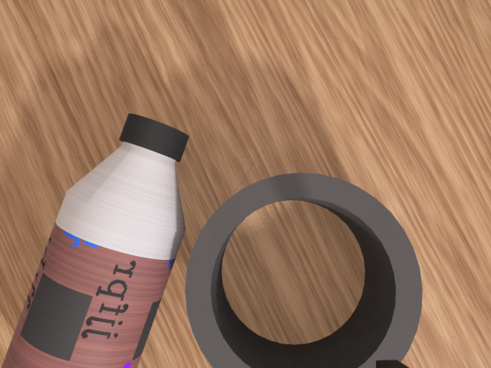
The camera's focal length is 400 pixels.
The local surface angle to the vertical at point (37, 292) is 50°.
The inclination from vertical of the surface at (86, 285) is 84°.
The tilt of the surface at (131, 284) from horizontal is 40°.
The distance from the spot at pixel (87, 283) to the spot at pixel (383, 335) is 12.2 centimetres.
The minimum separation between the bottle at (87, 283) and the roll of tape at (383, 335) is 0.9 centimetres.
